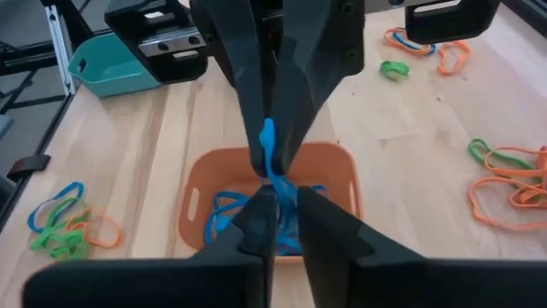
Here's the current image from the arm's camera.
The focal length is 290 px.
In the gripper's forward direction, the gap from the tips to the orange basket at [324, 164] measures 169 mm.
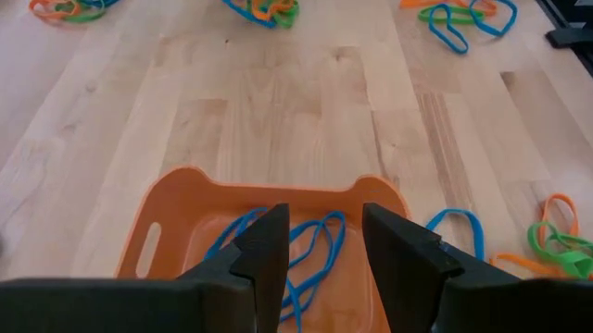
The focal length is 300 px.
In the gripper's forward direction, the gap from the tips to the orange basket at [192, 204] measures 92 mm.
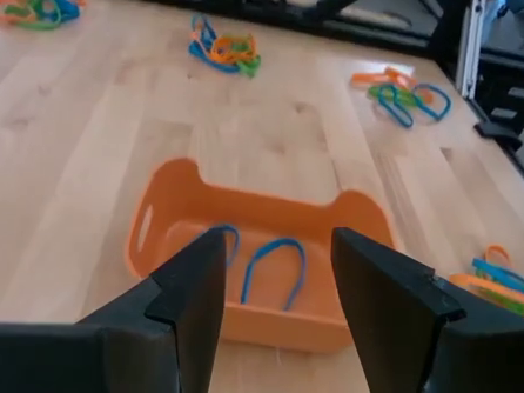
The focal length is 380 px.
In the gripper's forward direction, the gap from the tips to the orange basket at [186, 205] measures 153 mm.
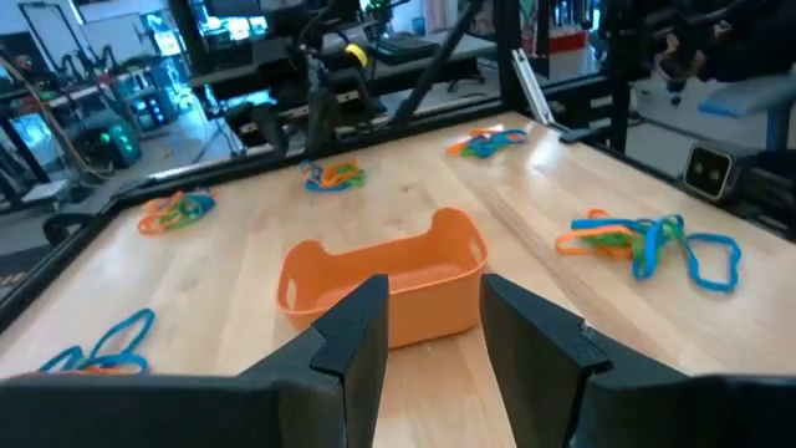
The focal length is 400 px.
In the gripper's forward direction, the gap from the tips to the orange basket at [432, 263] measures 237 mm.
